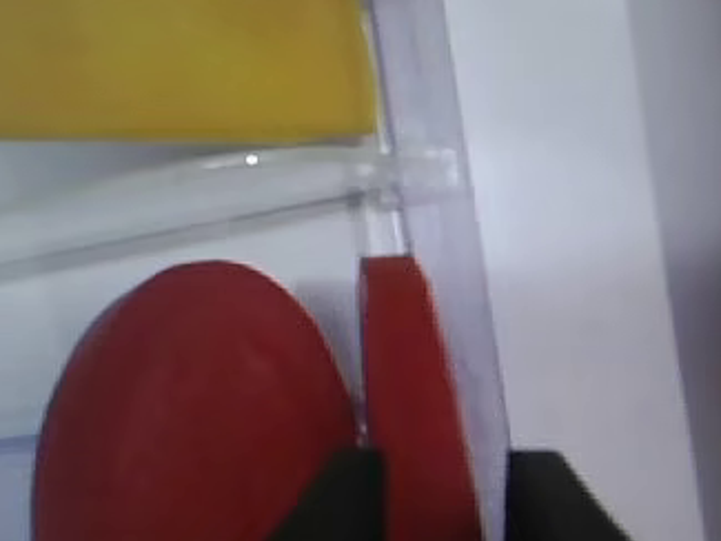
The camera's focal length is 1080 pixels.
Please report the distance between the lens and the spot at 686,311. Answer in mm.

approximately 180 mm

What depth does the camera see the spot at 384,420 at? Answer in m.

approximately 0.122 m

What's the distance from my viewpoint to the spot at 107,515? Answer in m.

approximately 0.138 m

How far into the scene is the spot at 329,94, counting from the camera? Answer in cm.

approximately 18.5 cm

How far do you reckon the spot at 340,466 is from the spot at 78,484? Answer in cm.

approximately 4.0 cm

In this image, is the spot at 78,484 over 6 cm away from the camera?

yes

